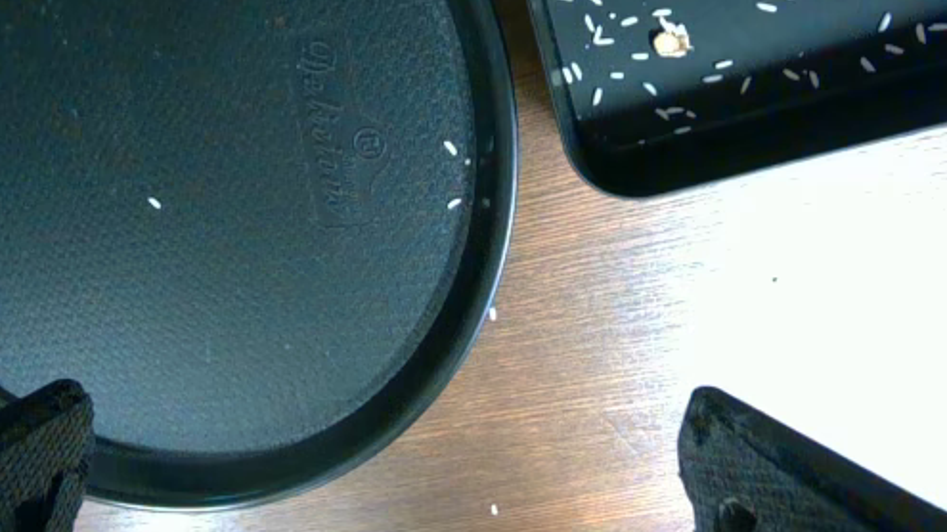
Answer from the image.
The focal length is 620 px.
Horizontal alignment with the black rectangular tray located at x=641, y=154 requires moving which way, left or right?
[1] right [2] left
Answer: 1
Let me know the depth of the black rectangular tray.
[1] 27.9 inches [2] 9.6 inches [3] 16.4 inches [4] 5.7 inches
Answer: 2
